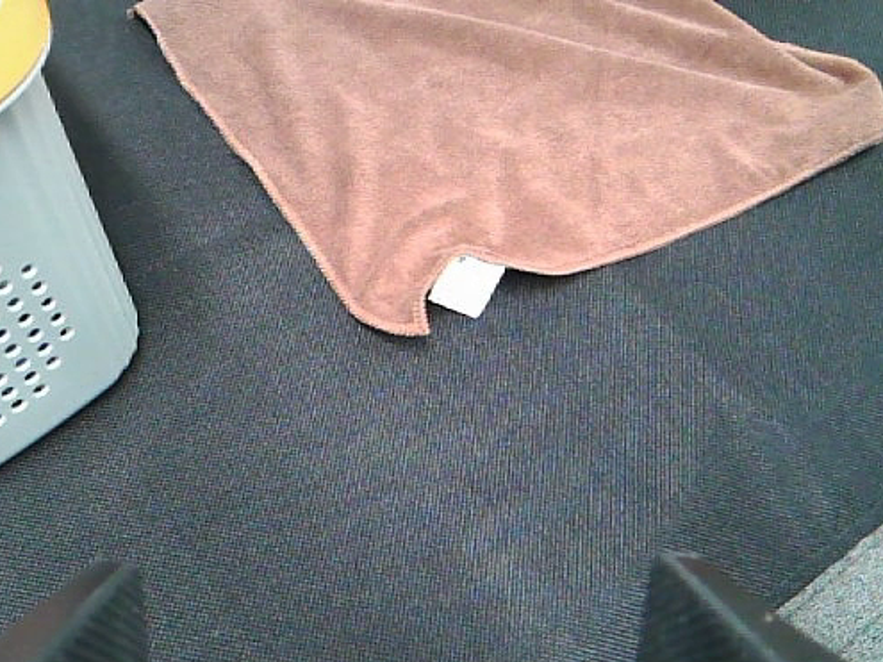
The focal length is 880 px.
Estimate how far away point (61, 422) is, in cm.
39.6
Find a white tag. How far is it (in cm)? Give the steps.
Pixel: (468, 281)
Edge pixels: (442, 271), (490, 295)
Apparent size = sqrt((490 - 442)^2 + (295 - 271)^2) = 54 px
Physical size ≈ 2.6 cm
Distance from the camera = focal length * physical size / apparent size = 880 * 2.6 / 54 = 42.4 cm
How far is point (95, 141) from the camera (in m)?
0.49
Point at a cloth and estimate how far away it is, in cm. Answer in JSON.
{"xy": [559, 134], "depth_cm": 48.2}
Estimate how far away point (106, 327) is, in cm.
37.3
